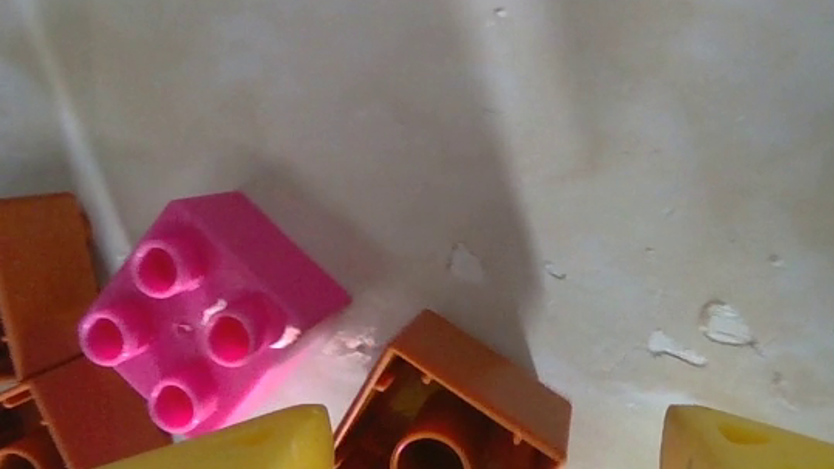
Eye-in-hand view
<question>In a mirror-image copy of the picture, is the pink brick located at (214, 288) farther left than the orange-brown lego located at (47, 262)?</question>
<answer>yes</answer>
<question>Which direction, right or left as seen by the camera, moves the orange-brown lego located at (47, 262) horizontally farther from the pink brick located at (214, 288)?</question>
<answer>left</answer>
